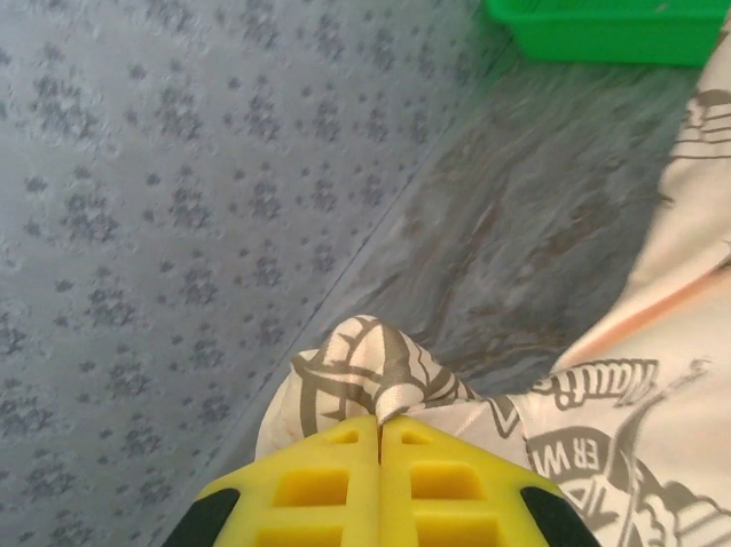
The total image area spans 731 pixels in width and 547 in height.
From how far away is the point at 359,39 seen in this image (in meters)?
0.50

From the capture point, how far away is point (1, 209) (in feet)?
1.08

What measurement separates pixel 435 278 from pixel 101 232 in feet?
1.17

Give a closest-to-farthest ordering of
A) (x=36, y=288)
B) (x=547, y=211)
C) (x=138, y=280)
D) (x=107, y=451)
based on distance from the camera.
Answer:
(x=36, y=288) → (x=138, y=280) → (x=107, y=451) → (x=547, y=211)

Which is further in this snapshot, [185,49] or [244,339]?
[244,339]

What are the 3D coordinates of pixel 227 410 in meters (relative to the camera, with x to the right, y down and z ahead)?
(-0.175, 0.174, 0.571)

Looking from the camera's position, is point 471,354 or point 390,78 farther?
point 390,78

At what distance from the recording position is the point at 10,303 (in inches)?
13.99

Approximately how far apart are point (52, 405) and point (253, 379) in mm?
226

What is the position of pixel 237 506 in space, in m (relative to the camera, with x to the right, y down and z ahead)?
(-0.017, 0.031, 0.060)

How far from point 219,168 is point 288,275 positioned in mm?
166

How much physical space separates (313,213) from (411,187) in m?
0.16

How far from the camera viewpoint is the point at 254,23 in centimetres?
41.0

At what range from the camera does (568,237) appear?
0.50 meters

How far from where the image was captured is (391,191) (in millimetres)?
641

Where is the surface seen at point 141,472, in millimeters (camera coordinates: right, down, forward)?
(-256, 227, 511)

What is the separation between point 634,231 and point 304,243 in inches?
14.70

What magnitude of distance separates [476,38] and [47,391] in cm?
67.9

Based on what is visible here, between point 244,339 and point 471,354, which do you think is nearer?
point 471,354

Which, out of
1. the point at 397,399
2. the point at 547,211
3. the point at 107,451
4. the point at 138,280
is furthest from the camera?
the point at 547,211

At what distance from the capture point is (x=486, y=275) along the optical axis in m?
0.52

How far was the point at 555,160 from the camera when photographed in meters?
0.56

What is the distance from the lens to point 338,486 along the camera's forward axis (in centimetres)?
7.1
